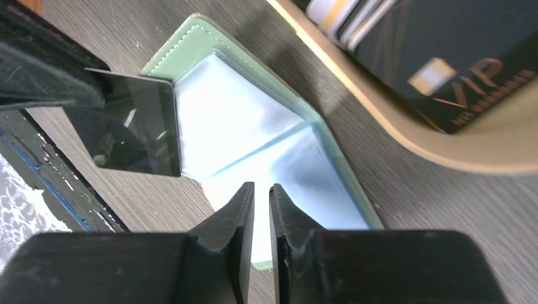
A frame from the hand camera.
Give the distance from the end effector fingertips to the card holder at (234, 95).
Looks like 5.2 cm.
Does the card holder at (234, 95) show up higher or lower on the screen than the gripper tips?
In the picture, the card holder at (234, 95) appears higher than the gripper tips.
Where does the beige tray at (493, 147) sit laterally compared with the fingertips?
Roughly 7.5 cm right.
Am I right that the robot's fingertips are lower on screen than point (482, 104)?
Yes.
